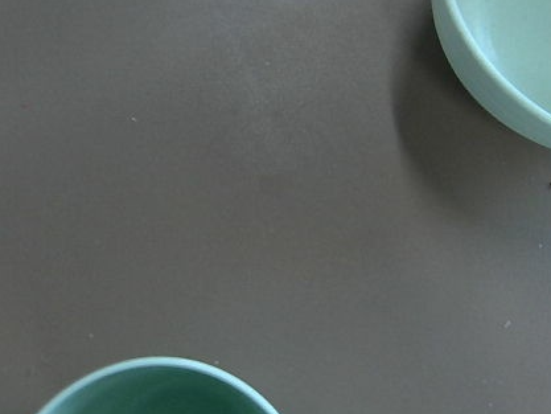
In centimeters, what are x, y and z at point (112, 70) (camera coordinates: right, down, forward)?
(-6.6, -5.5, 24.3)

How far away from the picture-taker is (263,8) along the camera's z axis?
252 millimetres

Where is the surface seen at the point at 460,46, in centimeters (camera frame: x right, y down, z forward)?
(6.1, -5.3, 20.2)

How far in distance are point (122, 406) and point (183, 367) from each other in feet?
0.126

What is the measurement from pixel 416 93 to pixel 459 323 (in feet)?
0.301

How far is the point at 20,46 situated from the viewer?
0.794 ft

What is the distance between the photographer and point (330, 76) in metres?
0.249

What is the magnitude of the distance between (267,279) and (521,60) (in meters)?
0.135

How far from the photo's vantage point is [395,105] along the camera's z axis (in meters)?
0.248

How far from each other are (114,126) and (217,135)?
41 mm

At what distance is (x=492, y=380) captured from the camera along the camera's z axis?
23.3 cm

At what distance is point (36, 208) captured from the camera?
0.232 meters

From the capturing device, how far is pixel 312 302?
0.233 metres

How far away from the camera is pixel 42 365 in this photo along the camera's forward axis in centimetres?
22.3

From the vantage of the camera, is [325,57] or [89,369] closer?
[89,369]

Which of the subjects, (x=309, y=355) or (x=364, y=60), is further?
(x=364, y=60)

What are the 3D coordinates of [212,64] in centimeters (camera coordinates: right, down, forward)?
(-2.6, -5.8, 24.6)

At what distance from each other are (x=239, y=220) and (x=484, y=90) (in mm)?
100

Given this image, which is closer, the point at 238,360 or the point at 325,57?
the point at 238,360

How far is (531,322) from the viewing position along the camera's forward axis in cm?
23.7
